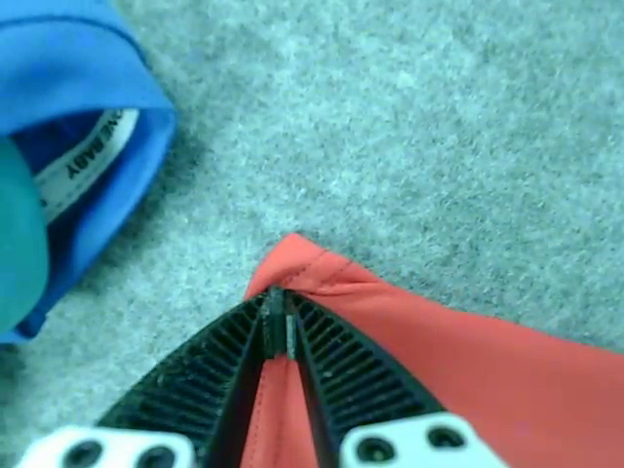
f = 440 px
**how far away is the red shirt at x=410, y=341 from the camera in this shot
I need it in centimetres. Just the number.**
12.9

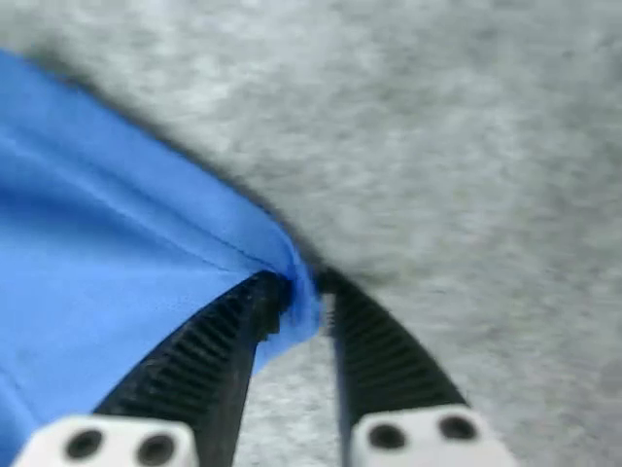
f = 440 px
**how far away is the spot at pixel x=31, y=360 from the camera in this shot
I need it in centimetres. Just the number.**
14.9

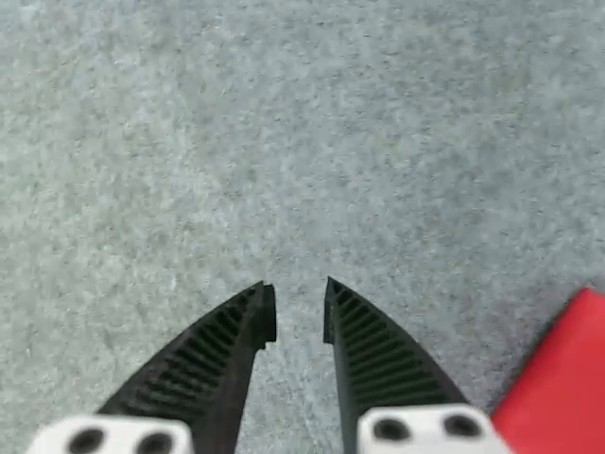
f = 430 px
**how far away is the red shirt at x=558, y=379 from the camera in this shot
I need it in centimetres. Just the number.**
26.1

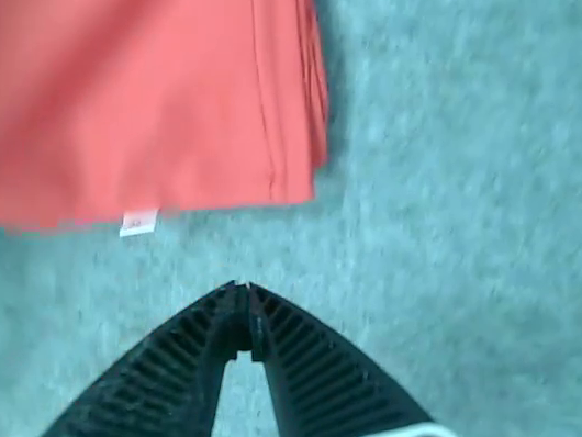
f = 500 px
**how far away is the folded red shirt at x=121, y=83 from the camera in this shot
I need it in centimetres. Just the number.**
21.2

